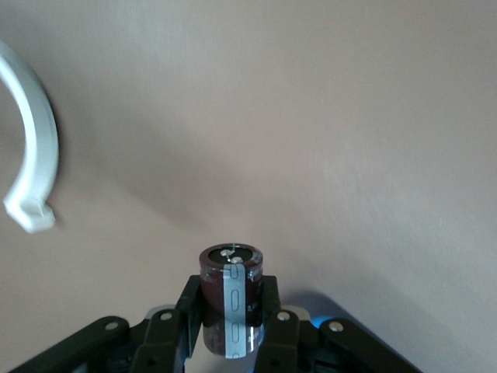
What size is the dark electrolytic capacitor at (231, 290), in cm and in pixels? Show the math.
Physical span ≈ 5.2 cm
Edges: (231, 243), (231, 358)
Span in pixels = 358 - 243 = 115 px
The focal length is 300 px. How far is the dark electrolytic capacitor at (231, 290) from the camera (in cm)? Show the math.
Depth = focal length · physical span / span in pixels = 300 · 5.2 / 115 = 13.6 cm
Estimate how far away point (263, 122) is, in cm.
23.6
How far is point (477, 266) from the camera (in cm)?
25.8
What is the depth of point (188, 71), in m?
0.229
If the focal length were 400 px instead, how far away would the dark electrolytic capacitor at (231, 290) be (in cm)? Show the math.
Depth = focal length · physical span / span in pixels = 400 · 5.2 / 115 = 18.1 cm
